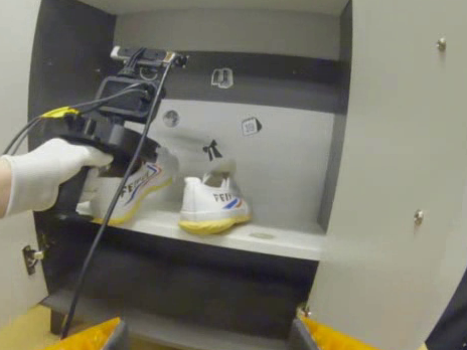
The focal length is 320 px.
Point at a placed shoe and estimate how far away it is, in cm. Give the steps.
Pixel: (213, 204)
Edge pixels: (179, 213), (241, 193)
Span in the image = sqrt((241 - 179)^2 + (213 - 193)^2) = 65 px
Real span: about 9.2 cm
Depth = focal length * real span / span in the image = 320 * 9.2 / 65 = 45.3 cm
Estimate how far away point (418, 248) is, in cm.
14.0
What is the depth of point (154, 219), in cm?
46.7
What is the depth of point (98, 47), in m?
0.59
